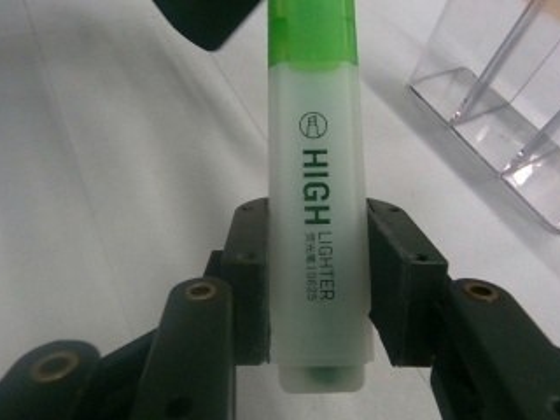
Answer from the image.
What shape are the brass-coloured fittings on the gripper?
Round, ring-like
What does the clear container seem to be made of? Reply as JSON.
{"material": "clear plastic"}
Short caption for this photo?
Gripper holding a green-capped highlighter
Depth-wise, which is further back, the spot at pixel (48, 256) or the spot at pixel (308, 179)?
the spot at pixel (48, 256)
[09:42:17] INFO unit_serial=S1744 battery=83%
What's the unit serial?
S1744
